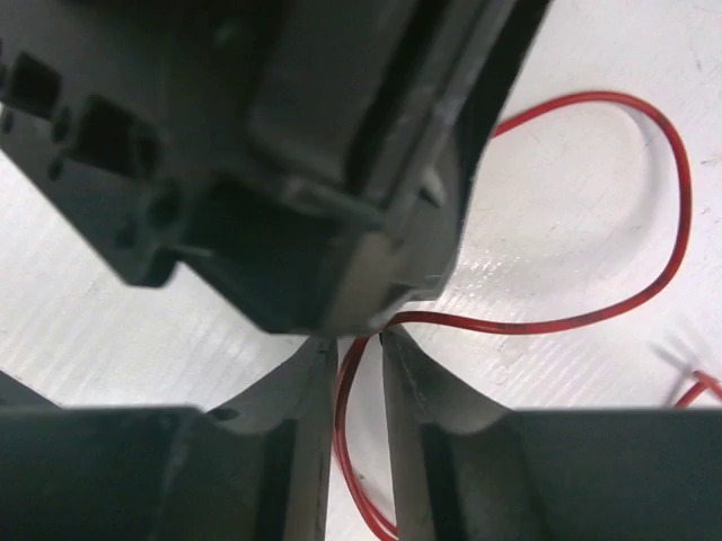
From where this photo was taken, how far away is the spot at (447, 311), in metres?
It's 0.161 m away.

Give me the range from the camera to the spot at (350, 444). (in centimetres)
Roughly 16.7 cm.

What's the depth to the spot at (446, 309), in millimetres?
It's about 161 mm away.

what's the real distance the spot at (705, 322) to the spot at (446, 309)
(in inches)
I'd say 4.3 in.

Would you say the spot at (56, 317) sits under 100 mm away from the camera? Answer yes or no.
no

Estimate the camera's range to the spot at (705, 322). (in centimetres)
17.5 cm.

